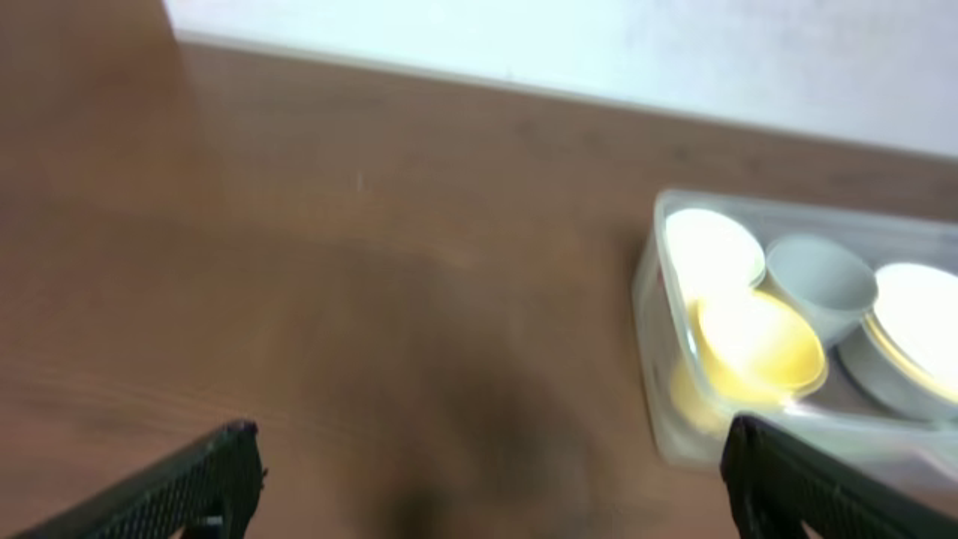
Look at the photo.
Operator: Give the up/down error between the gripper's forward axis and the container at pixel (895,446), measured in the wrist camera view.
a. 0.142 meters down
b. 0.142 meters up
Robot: a.
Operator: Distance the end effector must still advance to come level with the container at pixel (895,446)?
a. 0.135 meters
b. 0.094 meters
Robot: a.
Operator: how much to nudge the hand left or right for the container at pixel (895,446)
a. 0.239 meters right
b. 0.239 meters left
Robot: a.
